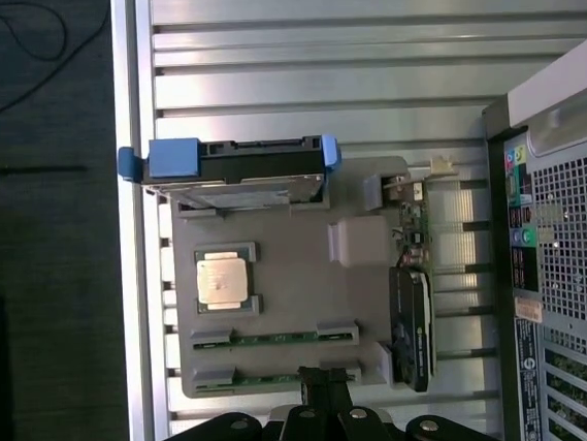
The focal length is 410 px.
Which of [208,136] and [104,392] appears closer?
[208,136]

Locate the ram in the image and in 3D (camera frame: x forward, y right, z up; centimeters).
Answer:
[272,338], at (35.4, -1.8, -10.3)

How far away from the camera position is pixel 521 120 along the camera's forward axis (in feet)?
1.019

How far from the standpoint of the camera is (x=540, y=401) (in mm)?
352

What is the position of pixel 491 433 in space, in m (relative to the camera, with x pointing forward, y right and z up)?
(0.368, 0.186, -0.200)

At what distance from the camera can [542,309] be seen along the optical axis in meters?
0.316

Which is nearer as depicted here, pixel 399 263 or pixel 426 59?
pixel 399 263

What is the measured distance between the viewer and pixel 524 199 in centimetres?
33.4

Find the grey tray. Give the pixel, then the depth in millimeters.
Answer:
[294,288], 366 millimeters

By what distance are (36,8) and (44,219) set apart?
0.655 m

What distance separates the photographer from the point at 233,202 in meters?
0.311

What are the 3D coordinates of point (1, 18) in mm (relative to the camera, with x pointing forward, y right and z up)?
(1278, -897, 621)

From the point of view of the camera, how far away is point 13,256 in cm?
121.9

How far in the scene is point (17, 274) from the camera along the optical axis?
1215 mm

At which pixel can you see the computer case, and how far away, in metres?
(574,239), 0.280 metres

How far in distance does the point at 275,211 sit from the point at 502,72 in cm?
25.5

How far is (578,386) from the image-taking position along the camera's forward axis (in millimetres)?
301

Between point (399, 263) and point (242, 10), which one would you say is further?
point (242, 10)

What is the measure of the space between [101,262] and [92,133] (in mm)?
392

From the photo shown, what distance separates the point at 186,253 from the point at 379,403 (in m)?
0.225
